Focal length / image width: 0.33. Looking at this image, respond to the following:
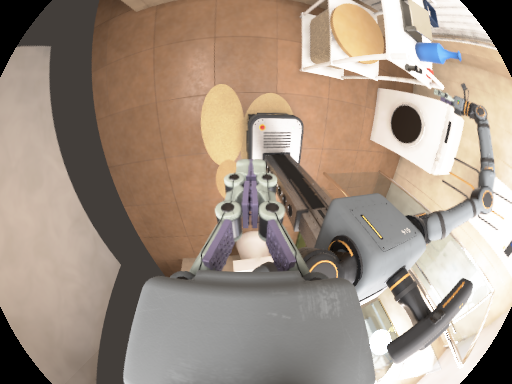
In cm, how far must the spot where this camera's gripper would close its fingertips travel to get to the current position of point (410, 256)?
41.7

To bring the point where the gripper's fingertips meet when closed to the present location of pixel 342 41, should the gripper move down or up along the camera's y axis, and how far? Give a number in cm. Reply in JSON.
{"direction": "up", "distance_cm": 84.6}

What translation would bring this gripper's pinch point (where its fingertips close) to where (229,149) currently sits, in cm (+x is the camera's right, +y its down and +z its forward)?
(-22.5, -35.8, 128.1)

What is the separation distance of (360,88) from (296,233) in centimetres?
190.7

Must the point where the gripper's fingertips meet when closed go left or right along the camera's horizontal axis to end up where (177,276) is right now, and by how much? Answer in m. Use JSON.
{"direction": "left", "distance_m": 0.029}

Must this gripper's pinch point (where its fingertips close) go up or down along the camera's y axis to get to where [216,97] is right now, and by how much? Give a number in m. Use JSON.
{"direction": "up", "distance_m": 0.736}

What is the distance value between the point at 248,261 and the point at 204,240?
650mm

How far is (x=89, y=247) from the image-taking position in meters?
1.402

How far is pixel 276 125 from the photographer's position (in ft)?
3.723

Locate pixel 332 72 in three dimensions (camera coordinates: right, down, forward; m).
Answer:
(0.659, -1.030, 1.096)

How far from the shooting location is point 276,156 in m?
1.201

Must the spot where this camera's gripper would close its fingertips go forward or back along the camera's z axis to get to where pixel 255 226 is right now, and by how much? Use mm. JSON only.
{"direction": "back", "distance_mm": 29}

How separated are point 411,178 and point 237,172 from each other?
2627mm

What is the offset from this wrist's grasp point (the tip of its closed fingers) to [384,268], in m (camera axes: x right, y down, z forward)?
(0.259, 0.162, 0.103)

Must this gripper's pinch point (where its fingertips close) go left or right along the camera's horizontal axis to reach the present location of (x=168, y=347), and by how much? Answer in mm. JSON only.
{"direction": "left", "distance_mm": 20}

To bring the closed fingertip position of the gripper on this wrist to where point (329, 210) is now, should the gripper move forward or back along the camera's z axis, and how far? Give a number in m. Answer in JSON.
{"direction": "forward", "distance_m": 0.258}

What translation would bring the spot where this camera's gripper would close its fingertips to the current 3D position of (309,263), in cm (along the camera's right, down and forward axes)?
(9.4, 13.0, 11.8)

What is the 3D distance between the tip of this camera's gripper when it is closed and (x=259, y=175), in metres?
0.018

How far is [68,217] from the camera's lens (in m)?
1.101

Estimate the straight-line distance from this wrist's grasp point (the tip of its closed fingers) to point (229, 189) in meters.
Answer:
0.027
